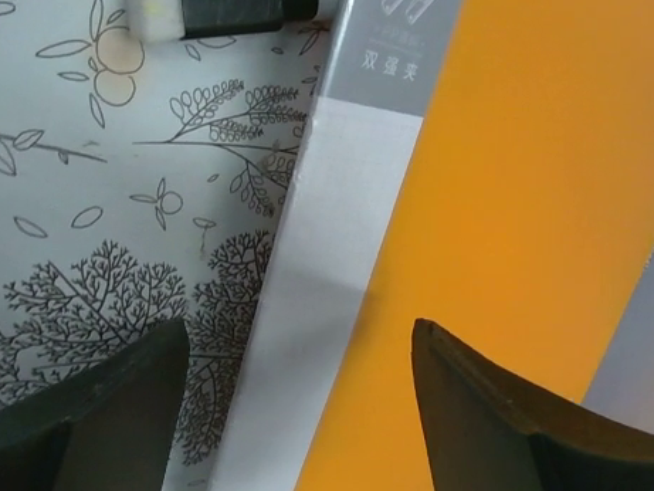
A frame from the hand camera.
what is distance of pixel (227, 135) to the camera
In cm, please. That's 13.8 cm.
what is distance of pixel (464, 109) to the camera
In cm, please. That's 15.5 cm.
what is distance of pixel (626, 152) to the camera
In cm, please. That's 22.5 cm.
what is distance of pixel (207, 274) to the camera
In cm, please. That's 15.0 cm.
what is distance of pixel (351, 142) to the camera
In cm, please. That's 12.9 cm.
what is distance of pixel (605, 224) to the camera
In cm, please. That's 23.9 cm.
